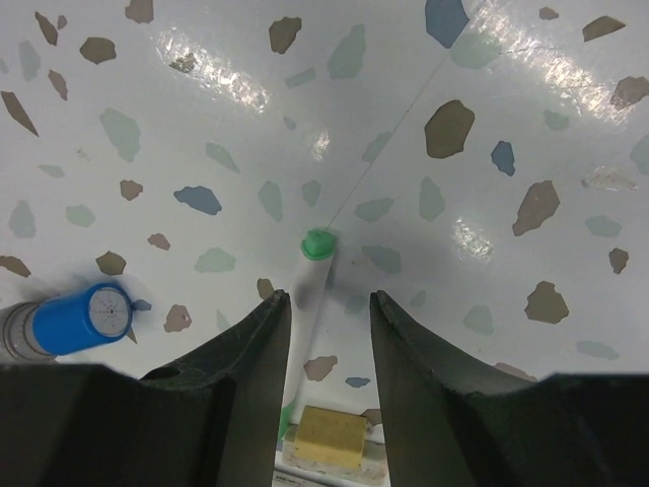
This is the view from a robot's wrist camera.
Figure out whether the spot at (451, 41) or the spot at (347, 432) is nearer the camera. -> the spot at (451, 41)
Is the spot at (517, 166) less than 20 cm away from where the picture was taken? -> yes
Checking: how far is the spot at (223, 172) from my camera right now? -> 15.1 cm
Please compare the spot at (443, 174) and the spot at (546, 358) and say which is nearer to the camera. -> the spot at (443, 174)
